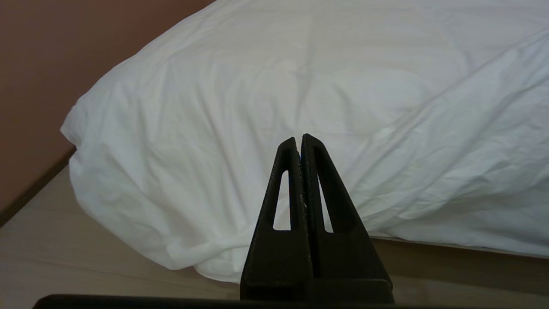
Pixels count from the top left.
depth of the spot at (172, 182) 51 cm
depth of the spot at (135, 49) 170 cm
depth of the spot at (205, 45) 63 cm
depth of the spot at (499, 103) 31 cm
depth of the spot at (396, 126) 35 cm
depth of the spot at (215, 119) 49 cm
